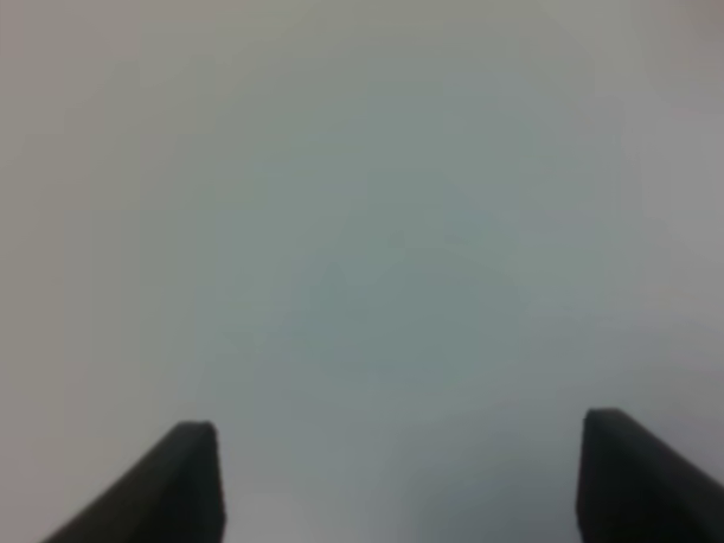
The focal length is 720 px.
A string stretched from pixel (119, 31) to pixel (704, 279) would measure 13.9 inches.
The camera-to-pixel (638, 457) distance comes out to 3.8 inches.
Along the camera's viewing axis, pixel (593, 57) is 16.0 inches out.
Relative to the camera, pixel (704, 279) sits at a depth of 13.9 inches.
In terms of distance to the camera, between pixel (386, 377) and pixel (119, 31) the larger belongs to pixel (119, 31).
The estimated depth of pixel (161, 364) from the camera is 14.1 inches.
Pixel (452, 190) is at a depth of 15.0 inches.
